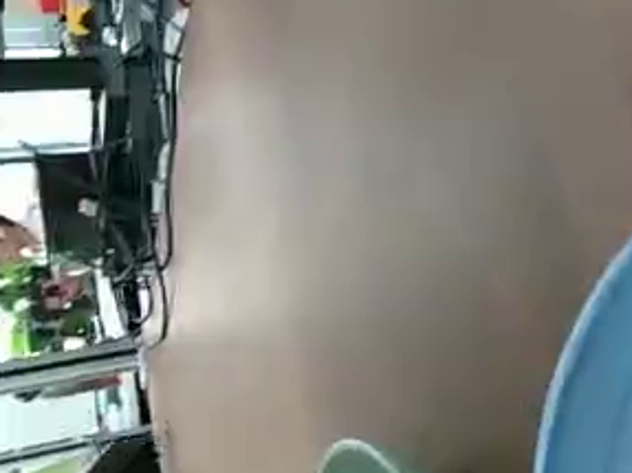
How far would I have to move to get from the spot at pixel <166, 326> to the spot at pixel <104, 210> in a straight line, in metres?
0.156 metres

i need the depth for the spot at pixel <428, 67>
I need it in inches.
9.9 inches

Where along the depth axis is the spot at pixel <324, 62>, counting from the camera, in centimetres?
35.0 centimetres

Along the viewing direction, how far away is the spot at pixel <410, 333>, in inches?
11.5 inches

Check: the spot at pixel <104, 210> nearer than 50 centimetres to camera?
nope

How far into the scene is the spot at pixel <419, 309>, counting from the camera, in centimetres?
28.0 centimetres

